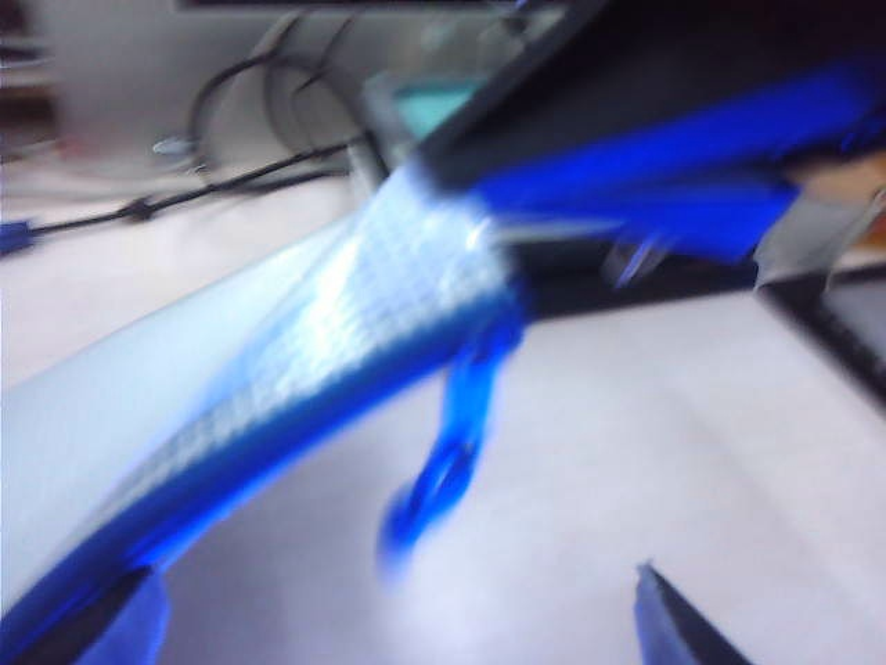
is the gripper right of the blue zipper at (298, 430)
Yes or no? Yes
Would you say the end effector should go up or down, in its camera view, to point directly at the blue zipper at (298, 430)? Up, in its own frame.
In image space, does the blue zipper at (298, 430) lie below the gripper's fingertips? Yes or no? No.
